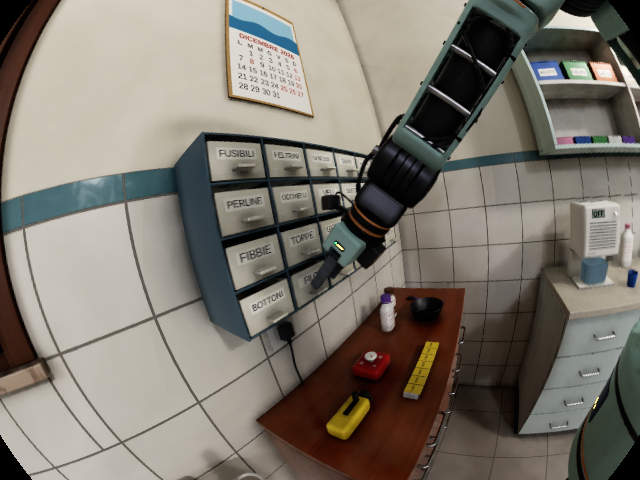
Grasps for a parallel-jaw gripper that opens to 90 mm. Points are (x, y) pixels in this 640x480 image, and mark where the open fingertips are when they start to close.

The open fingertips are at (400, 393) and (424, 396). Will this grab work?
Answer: No

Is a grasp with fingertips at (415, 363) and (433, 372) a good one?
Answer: Yes

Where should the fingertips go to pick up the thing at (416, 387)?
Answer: [[408, 371], [437, 372]]

